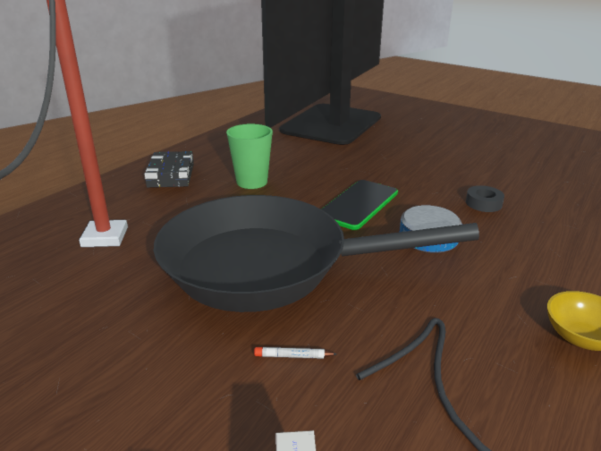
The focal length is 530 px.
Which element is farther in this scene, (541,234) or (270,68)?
(270,68)

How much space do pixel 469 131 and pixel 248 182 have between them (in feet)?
1.792

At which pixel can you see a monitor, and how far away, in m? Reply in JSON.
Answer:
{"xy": [318, 64], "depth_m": 1.060}

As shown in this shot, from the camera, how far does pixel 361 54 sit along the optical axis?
4.111 feet

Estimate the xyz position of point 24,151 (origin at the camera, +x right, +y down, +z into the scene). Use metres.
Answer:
(-0.265, -0.071, 0.520)

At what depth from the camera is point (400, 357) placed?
1.813ft

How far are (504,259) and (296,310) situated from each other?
0.304 meters

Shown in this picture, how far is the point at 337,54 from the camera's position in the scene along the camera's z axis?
1.091 metres

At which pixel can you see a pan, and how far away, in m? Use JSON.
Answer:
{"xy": [268, 250], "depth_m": 0.733}

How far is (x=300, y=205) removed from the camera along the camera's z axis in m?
0.770

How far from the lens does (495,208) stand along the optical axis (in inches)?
33.02

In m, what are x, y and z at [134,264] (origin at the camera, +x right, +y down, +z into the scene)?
(-0.219, 0.051, 0.710)

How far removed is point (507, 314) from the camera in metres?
0.619

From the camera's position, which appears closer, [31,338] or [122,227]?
[31,338]

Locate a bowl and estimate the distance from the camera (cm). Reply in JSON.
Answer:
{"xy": [589, 320], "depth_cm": 60.1}

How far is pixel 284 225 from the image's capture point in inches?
30.62

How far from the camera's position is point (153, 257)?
72.5cm

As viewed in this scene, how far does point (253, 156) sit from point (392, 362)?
1.471 feet

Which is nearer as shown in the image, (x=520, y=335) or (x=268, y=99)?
(x=520, y=335)

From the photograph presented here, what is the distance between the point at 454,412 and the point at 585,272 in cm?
33.3

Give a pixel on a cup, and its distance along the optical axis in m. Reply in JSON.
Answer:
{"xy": [250, 154], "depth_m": 0.871}
